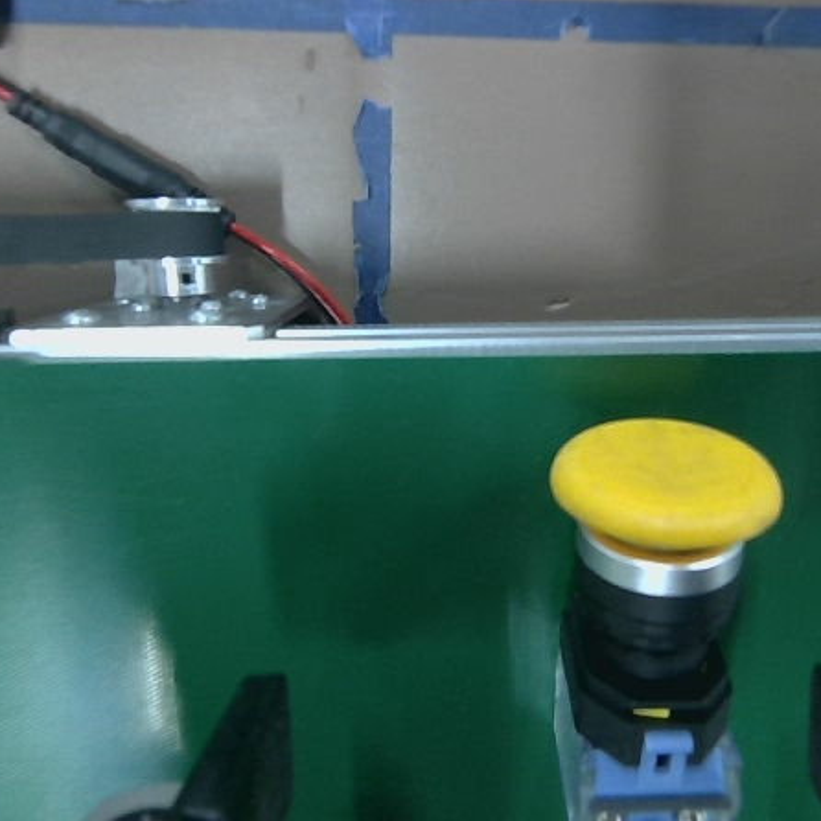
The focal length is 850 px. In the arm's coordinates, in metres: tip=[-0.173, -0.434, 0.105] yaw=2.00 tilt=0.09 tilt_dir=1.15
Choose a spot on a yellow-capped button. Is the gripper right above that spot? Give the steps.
Yellow-capped button: pixel (658, 485)
Where the gripper would land: (530, 638)
Error right in the picture ≈ 0.020 m
Error up in the picture ≈ 0.041 m
Picture right, in the arm's axes = (cos(yaw), sin(yaw)) = (cos(2.00), sin(2.00)) = (-0.416, 0.909)
Picture up, in the arm's axes = (-sin(yaw), cos(yaw)) = (-0.909, -0.416)
Move = error right × picture right + error up × picture up = 0.020 × (-0.416, 0.909) + 0.041 × (-0.909, -0.416) = (-0.046, 0.001) m
Goal = tip + move = (-0.173, -0.434) + (-0.046, 0.001) = (-0.219, -0.433) m
Distance to move = √((-0.046)² + 0.001²) = 0.046 m
Lined up (within 0.02 m)? 0.046 ≥ 0.02, so no
